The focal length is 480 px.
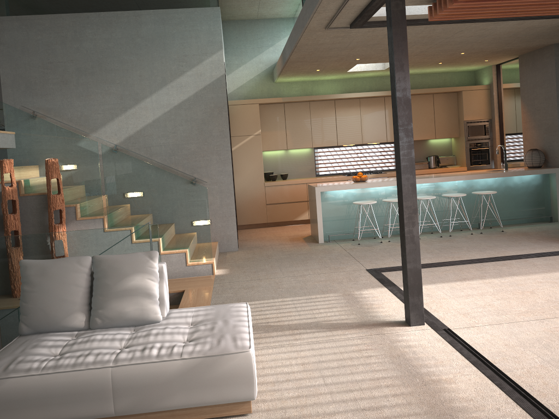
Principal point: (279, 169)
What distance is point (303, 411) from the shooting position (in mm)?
2795

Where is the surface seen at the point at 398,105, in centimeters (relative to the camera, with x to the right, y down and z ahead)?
(96, -52, 389)

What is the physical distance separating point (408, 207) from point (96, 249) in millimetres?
2585

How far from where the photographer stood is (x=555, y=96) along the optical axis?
7978mm

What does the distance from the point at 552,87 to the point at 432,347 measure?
20.6 feet

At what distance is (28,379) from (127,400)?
0.55m

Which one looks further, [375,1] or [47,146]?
[47,146]

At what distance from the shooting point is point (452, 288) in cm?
493

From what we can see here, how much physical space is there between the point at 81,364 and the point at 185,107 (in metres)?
5.15

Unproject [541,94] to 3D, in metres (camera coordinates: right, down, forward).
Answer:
(4.53, -1.30, 8.35)

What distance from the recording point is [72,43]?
23.7 feet

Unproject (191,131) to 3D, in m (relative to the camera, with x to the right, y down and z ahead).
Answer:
(-1.36, -0.58, 7.43)

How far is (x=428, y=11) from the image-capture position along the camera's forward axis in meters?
5.03

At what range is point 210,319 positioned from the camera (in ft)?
10.8

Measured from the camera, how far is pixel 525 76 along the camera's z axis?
8762 mm

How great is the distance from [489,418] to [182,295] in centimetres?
371

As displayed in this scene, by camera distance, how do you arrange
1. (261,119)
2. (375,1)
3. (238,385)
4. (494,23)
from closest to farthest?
(238,385) < (375,1) < (494,23) < (261,119)

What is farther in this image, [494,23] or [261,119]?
[261,119]

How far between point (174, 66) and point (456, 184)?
493cm

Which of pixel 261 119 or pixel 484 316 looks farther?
pixel 261 119

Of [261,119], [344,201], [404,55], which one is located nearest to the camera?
[404,55]

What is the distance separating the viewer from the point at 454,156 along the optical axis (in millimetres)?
10426

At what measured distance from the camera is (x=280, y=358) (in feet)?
11.6
